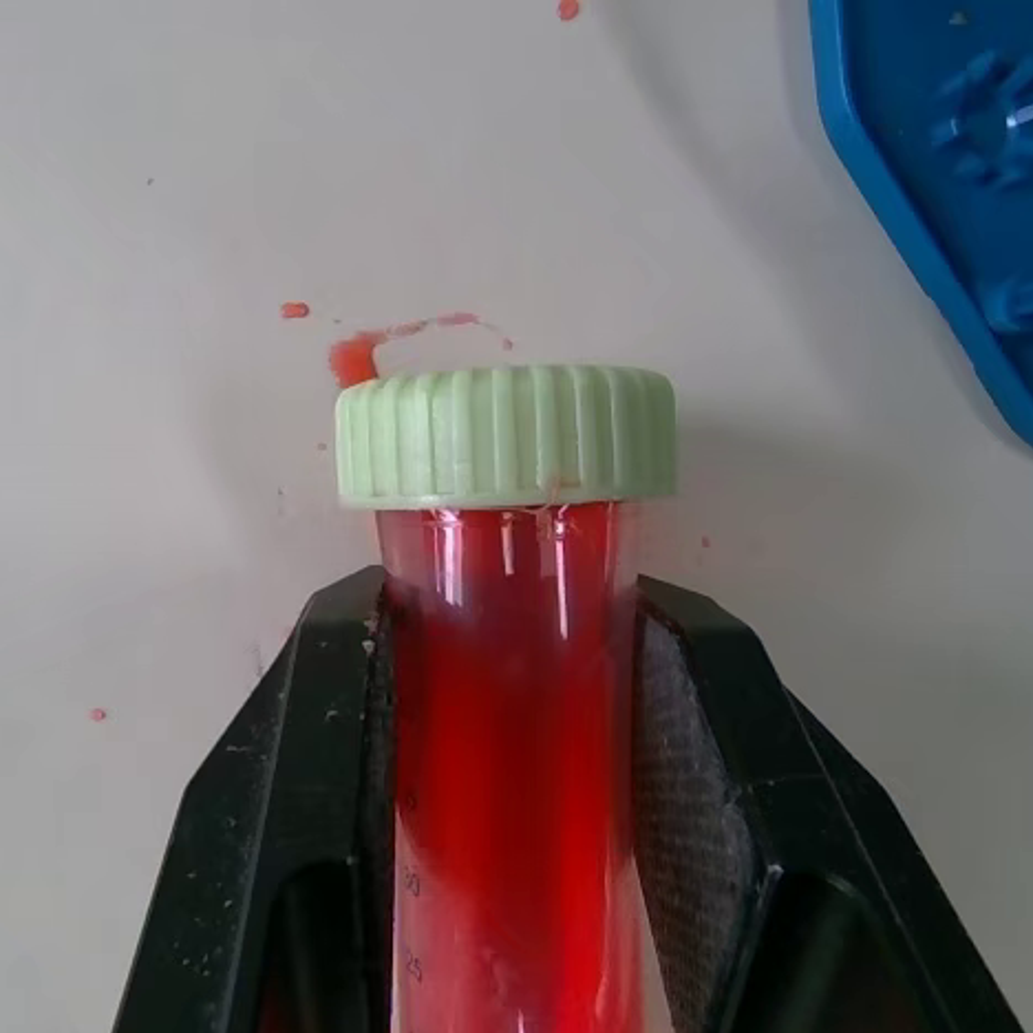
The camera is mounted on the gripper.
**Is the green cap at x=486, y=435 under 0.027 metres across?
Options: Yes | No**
Yes

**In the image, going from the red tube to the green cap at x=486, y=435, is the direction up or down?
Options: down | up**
up

